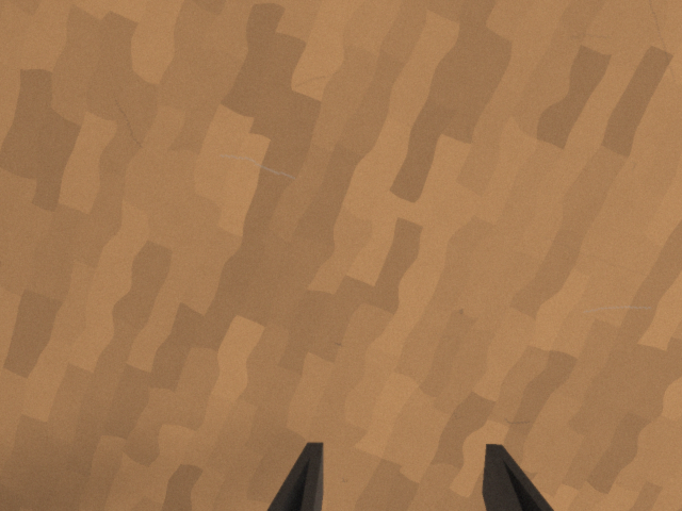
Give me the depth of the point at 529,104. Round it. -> about 16 cm
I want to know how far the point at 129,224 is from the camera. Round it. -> about 18 cm
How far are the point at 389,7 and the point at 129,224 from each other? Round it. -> about 10 cm
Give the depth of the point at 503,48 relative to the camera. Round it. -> about 16 cm
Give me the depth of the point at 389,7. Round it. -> about 16 cm
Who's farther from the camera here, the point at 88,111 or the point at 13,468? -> the point at 13,468
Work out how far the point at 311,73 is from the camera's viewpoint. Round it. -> about 16 cm
